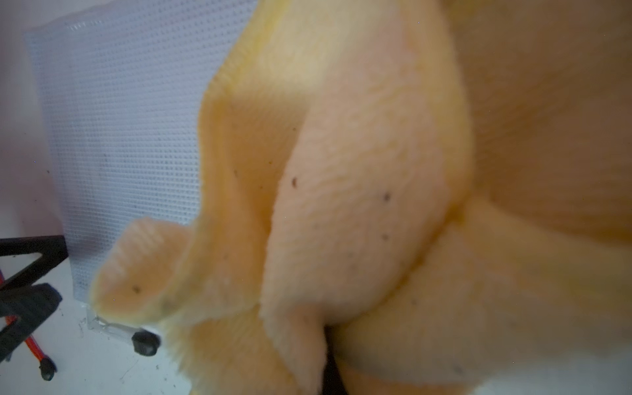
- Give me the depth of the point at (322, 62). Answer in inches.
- Approximately 2.5 inches.
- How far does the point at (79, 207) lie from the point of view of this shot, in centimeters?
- Approximately 15.4 centimeters.
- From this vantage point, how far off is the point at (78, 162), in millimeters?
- Approximately 146 millimeters.
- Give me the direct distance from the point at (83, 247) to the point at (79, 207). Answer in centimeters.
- Approximately 3.0 centimeters.
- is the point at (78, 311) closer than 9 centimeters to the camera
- No.
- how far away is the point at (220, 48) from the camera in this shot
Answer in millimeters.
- Approximately 95 millimeters.
